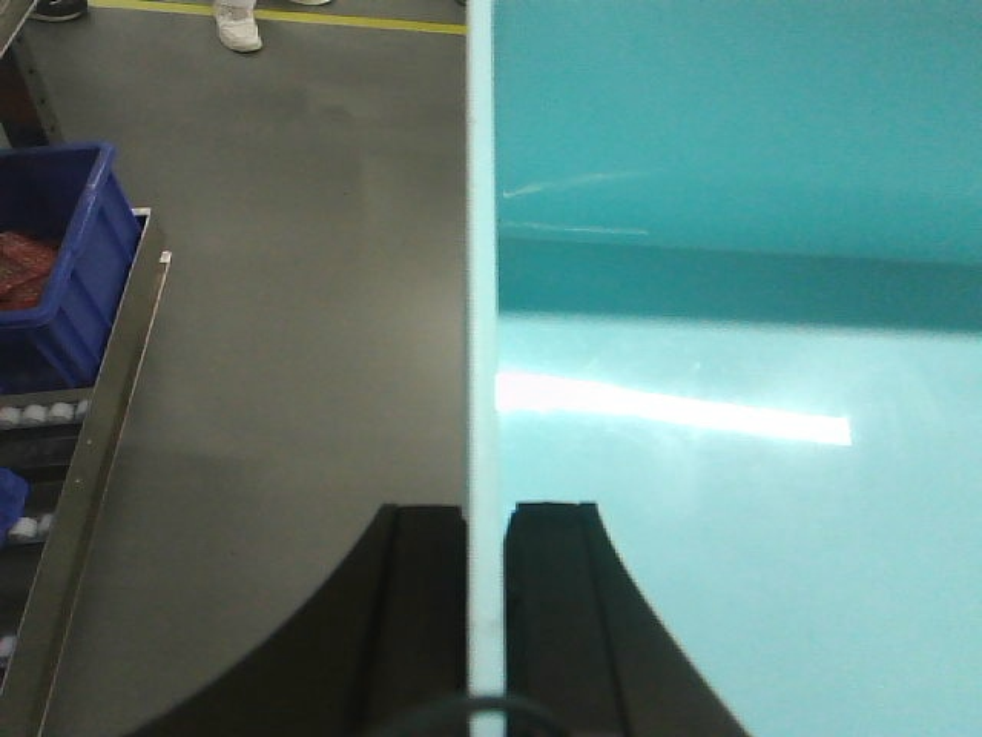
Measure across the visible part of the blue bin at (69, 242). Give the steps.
Real span ≈ 39.7 cm
Endpoints: (69, 146), (69, 386)
Span in pixels = 386 - 146 = 240 px
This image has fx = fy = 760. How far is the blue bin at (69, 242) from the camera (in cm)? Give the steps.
Distance from the camera = focal length · real span / span in pixels = 760 · 39.7 / 240 = 125.7 cm
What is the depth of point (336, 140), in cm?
202.4
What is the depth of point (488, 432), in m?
0.12
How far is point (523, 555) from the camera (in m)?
0.10
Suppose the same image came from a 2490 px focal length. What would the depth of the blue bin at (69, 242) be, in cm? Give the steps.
Distance from the camera = focal length · real span / span in pixels = 2490 · 39.7 / 240 = 411.9 cm
